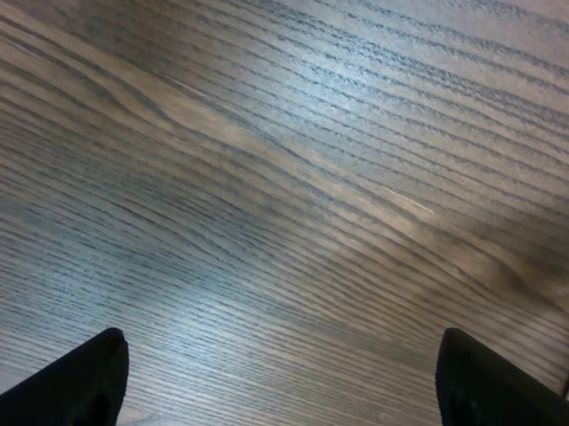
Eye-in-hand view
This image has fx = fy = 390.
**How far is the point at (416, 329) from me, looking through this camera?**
21.0 centimetres

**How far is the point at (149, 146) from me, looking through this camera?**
15.6 centimetres

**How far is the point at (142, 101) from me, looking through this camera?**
15.0 centimetres

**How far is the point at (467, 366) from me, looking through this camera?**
8.0 centimetres

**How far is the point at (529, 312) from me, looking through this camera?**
21.8 centimetres

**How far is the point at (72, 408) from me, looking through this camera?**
7.0 centimetres

